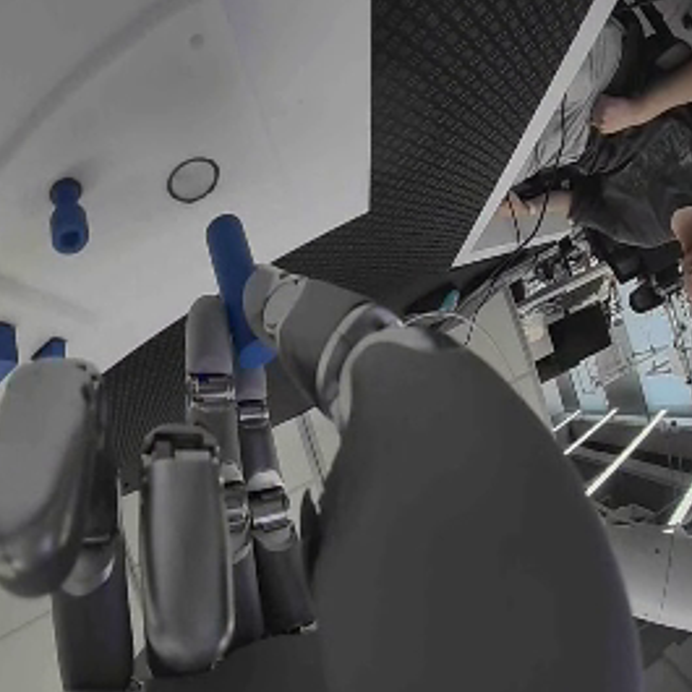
Between the surface at (460, 126) and the surface at (348, 82), the object deeper in the scene is the surface at (460, 126).
The surface at (385, 171) sits 21.8 centimeters from the camera.
Measured from the camera, the farther of the surface at (502, 215) and the surface at (445, 74) is the surface at (502, 215).
From where the picture was taken, the surface at (124, 246) is about 14.3 centimeters away.
The distance between the lens and the surface at (588, 301) is 231.0 centimeters.
